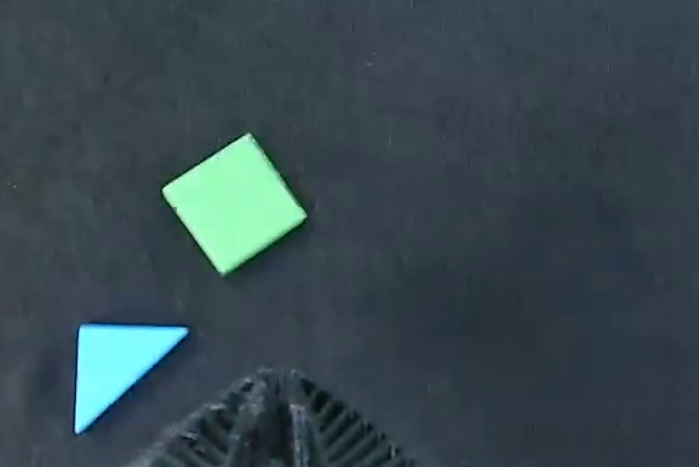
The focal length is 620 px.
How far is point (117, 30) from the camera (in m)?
0.214
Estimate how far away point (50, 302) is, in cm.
20.3
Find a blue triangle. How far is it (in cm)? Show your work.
Position in the image: (113, 369)
Edges: (80, 326), (134, 383)
Apparent size = √((134 − 80)² + (383 − 326)²) = 79 px
Actual size ≈ 2.6 cm
Depth = focal length × actual size ÷ apparent size = 620 × 2.6 ÷ 79 = 20.4 cm
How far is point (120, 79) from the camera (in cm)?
21.3
